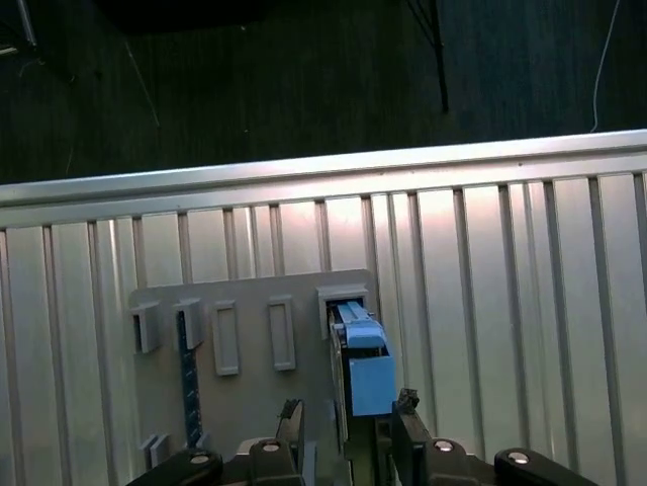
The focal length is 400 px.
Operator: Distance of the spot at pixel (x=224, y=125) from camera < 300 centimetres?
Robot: Yes.
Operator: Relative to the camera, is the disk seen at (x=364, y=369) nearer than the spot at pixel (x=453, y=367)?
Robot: Yes.
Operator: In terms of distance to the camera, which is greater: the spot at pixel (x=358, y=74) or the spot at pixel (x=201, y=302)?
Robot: The spot at pixel (x=358, y=74).
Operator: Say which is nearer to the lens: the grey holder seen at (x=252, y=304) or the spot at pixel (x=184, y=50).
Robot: The grey holder seen at (x=252, y=304).
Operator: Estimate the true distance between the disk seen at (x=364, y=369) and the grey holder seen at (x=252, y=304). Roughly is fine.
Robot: 17 centimetres.
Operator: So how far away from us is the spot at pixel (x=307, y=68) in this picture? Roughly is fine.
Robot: 116 centimetres.
